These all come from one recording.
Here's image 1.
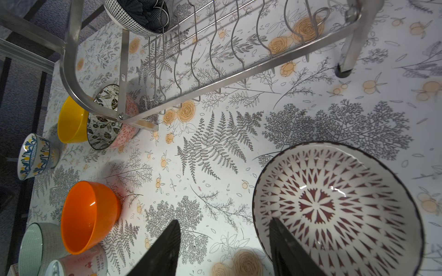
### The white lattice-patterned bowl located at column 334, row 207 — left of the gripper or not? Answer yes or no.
no

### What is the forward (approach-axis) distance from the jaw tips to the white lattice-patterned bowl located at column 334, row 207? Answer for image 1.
Around 5.2cm forward.

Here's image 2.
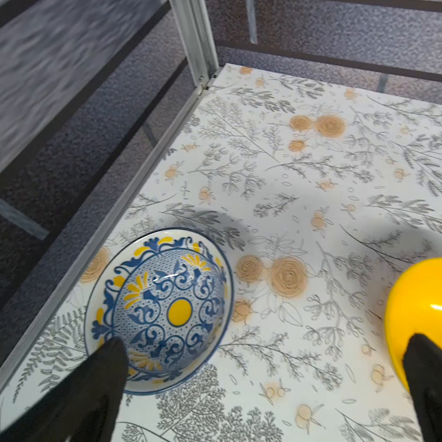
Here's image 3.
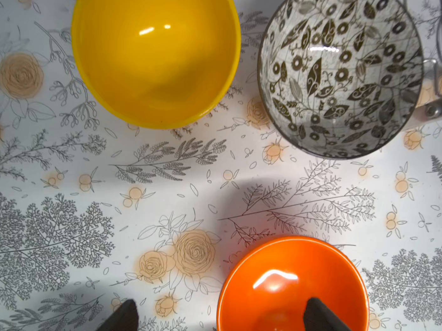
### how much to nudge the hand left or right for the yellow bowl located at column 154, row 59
About 5.5cm left.

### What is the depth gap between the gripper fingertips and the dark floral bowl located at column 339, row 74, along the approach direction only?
It's 15.2cm.

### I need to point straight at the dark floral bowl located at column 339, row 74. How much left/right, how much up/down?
Slide 10.9cm right and 8.7cm up.

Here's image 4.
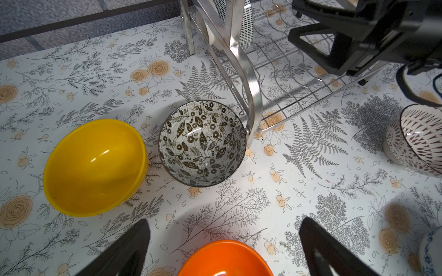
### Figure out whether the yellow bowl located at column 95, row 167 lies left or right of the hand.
Left, judging by the image.

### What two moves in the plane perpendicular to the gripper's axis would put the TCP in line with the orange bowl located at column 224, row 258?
That's 0.2cm right and 12.0cm down.

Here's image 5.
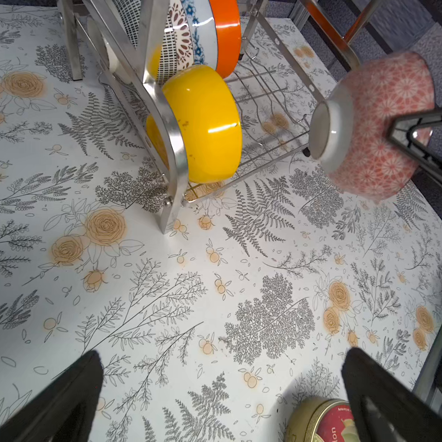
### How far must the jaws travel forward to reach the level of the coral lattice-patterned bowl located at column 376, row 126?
12.5cm ahead.

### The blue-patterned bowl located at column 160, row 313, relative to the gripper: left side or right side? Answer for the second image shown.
Easy: left.

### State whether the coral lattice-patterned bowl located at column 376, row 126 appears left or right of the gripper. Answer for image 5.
Hmm, right.

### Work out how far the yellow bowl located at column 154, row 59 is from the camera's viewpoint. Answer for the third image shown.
18.3cm, roughly.

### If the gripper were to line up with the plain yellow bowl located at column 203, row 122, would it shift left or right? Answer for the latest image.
Going by the photo, left.

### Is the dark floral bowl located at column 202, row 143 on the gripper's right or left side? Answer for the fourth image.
Left!

